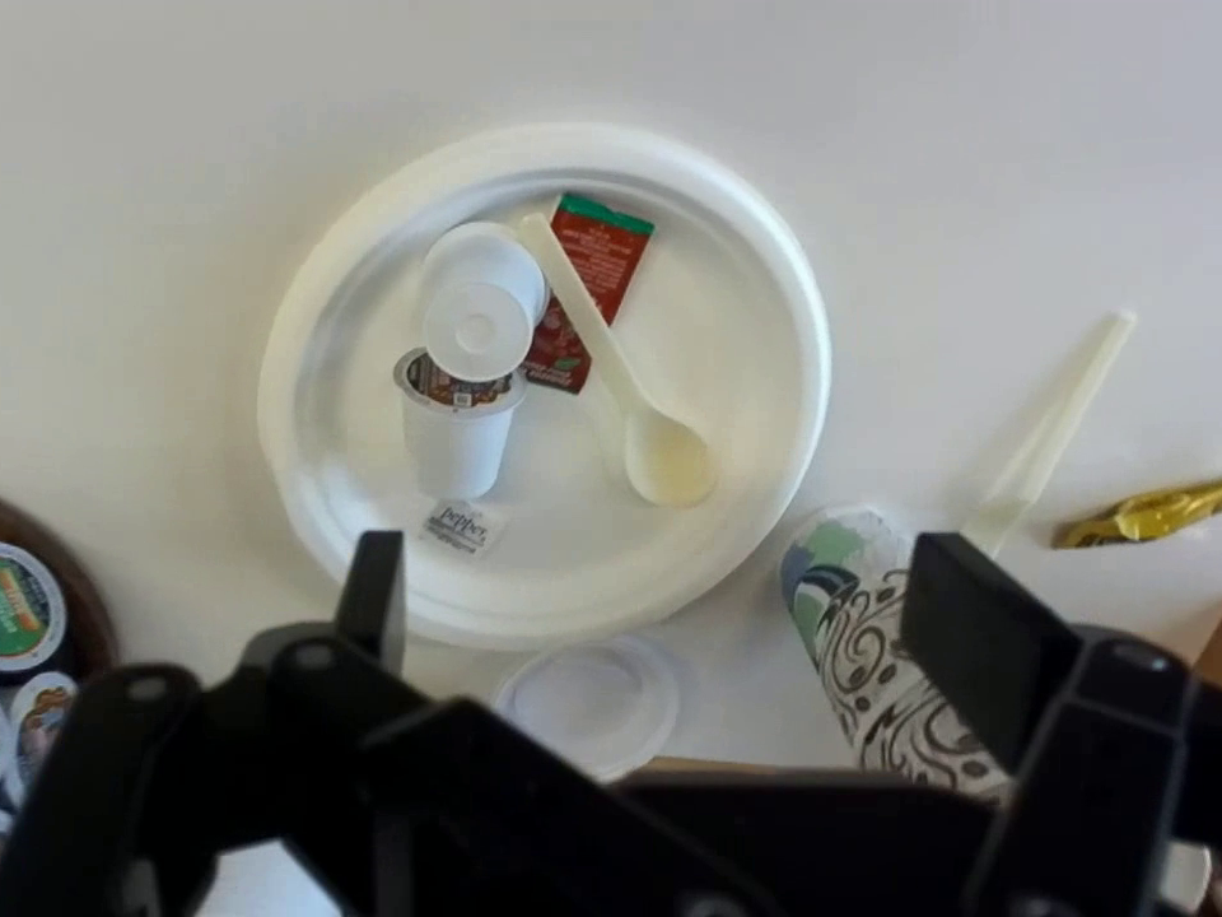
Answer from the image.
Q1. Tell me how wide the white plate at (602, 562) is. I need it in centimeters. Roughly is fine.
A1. Approx. 22 cm.

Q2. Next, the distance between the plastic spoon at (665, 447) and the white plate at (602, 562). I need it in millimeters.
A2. Approx. 62 mm.

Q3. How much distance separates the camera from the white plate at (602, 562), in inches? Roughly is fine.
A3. Approx. 16 in.

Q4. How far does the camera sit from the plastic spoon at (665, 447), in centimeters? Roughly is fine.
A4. Approx. 39 cm.

